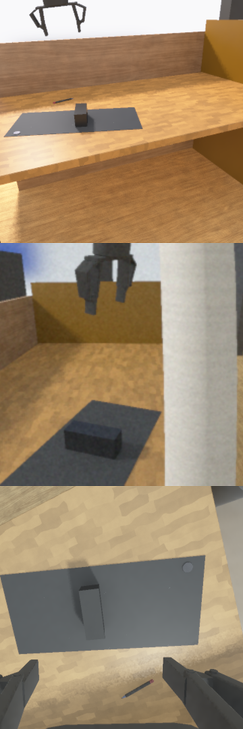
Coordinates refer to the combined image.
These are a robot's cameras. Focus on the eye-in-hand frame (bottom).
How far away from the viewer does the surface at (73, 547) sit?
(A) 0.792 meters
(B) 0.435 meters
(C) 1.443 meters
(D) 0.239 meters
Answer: (B) 0.435 meters
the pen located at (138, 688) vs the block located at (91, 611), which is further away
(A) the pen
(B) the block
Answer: (A) the pen
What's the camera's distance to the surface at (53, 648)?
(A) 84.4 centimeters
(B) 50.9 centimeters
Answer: (B) 50.9 centimeters
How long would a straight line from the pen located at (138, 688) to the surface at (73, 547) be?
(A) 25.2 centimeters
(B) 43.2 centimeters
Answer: (B) 43.2 centimeters
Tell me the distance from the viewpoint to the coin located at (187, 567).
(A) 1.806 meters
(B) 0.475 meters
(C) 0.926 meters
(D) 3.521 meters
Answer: (B) 0.475 meters
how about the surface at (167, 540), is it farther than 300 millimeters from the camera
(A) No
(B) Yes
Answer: (B) Yes
